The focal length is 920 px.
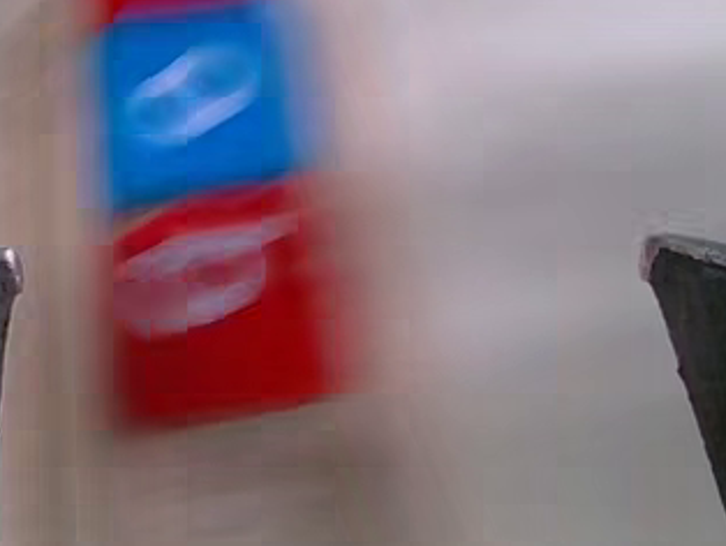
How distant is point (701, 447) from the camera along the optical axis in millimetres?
122

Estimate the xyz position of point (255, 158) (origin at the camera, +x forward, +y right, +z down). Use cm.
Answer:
(13.8, -1.6, -1.8)

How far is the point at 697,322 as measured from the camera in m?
0.096

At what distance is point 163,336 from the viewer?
0.417 feet

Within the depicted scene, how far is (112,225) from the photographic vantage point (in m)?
0.132

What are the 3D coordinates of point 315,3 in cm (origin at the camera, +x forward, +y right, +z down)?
(15.4, -0.8, -4.7)

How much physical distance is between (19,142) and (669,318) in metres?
0.101

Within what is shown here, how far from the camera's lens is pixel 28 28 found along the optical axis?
0.493ft

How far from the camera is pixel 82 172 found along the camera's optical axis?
0.459 ft

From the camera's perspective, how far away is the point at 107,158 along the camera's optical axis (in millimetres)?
137

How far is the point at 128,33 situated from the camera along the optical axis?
144 millimetres

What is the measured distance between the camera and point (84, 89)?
144 millimetres

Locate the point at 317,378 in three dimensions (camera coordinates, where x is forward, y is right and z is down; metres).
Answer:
(0.127, -0.006, 0.014)
